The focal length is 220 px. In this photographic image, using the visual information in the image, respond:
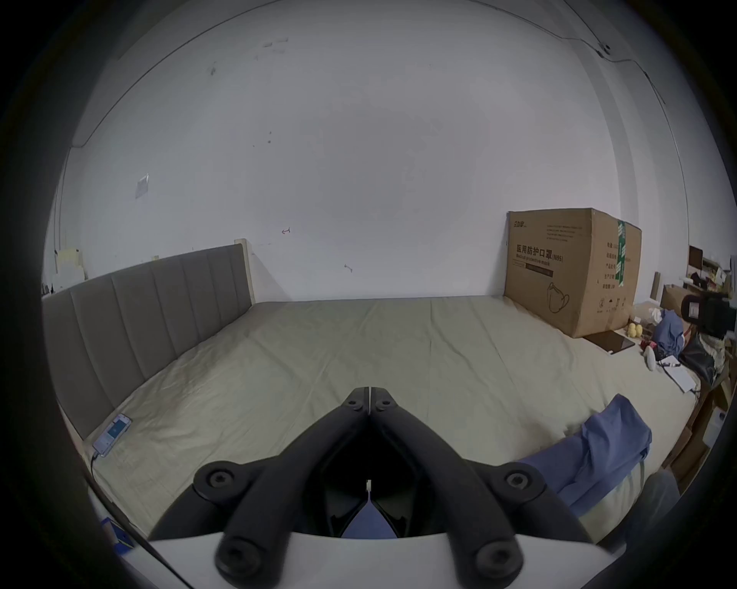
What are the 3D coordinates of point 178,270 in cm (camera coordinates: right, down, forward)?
(-70.1, -9.2, 59.9)

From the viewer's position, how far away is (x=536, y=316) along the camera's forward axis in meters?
0.824

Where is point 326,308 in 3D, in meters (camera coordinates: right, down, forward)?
(-0.206, 0.063, 1.038)

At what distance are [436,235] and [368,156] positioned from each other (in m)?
0.548

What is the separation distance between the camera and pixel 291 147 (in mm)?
957

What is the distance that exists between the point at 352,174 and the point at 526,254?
98.6 cm

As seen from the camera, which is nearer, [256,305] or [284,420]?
[284,420]

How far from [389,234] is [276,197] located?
64.5cm

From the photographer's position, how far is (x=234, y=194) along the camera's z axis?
1.023 meters

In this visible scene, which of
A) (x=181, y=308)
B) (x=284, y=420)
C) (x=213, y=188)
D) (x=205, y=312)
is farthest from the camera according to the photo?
(x=213, y=188)

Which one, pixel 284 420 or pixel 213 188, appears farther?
pixel 213 188

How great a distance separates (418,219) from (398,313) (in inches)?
19.92

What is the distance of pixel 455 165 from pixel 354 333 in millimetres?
999

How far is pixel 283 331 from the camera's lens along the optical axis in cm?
79.4

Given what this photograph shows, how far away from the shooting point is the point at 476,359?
1.839 feet

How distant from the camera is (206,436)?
0.296m

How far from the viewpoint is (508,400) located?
390 mm

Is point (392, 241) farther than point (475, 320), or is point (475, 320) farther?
point (392, 241)

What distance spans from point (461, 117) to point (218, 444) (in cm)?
163.0

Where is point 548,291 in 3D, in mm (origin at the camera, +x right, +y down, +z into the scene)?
(804, -19, 760)

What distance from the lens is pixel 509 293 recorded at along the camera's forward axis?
109.7cm

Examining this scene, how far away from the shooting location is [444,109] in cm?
87.2

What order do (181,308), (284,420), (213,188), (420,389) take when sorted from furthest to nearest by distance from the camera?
(213,188) → (181,308) → (420,389) → (284,420)
